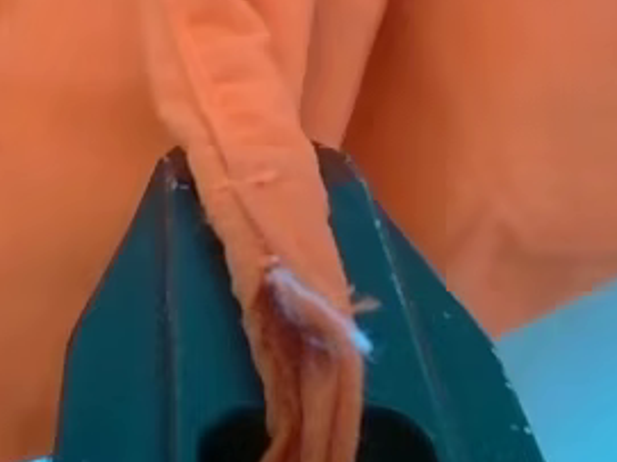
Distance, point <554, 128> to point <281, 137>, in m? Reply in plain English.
The direct distance between point <554, 128> and point <281, 137> works out to 0.048 metres.
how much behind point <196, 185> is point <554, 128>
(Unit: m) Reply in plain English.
Measured from the camera, point <554, 128> sits behind point <196, 185> by 0.038 metres.
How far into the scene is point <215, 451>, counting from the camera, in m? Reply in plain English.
Relative to the camera, point <215, 451> sits at a depth of 0.063 metres.
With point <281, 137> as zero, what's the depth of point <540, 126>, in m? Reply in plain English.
Subtracting the depth of point <281, 137> from that of point <540, 126> gives 0.037 metres.
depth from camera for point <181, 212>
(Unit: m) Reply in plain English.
Relative to the camera, point <181, 212> sits at a depth of 0.072 metres.
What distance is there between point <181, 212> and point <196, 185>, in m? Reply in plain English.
The real-world distance between point <181, 212> and point <196, 185> is approximately 0.003 metres.
